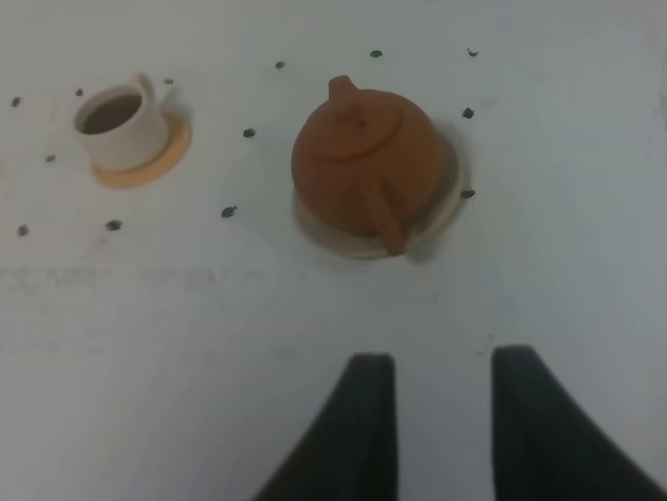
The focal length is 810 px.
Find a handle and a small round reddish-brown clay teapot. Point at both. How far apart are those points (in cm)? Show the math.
Handle: pixel (385, 221), depth ~ 42.5 cm
Small round reddish-brown clay teapot: pixel (368, 167), depth ~ 43.1 cm
Difference in the image plane ~ 3.0 cm
Depth difference = 43.1 - 42.5 = 0.6 cm
Distance = sqrt(difference in the image plane**2 + depth difference**2) = sqrt(3.0**2 + 0.6**2) = 3.1 cm
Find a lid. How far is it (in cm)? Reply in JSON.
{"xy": [358, 120], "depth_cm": 44.5}
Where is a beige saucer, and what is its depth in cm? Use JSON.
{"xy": [133, 177], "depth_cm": 56.0}
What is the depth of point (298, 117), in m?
0.56
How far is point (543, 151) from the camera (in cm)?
49.1
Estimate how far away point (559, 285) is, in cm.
42.8
